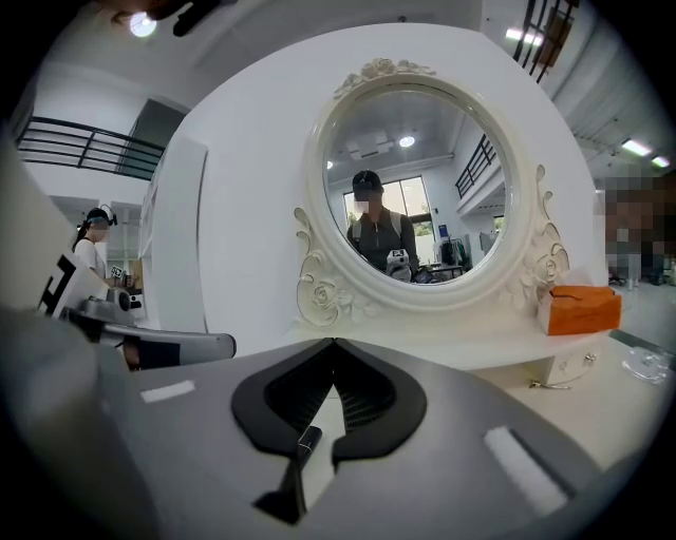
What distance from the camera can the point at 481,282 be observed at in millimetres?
240

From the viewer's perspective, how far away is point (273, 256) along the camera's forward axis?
48.3cm

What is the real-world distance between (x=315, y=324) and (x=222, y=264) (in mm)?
527

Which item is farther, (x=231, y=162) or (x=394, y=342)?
(x=231, y=162)

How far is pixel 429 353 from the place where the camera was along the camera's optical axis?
22.2 centimetres

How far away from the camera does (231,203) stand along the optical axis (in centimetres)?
58.3

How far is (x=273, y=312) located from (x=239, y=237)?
0.32 m

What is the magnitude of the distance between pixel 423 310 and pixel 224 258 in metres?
0.74

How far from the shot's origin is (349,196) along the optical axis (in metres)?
0.38

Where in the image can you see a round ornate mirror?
(429, 206)

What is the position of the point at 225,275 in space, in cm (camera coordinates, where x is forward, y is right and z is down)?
(60.7, -48.0, 4.6)

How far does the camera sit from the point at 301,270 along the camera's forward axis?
1.319 ft

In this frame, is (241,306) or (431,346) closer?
(431,346)

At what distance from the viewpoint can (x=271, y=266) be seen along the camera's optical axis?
1.590 ft

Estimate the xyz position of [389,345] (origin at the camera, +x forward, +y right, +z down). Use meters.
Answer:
(0.306, 0.110, 0.169)

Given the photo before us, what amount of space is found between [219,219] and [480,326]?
976 mm

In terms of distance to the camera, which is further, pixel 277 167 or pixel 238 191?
pixel 238 191

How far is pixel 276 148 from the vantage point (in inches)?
18.81
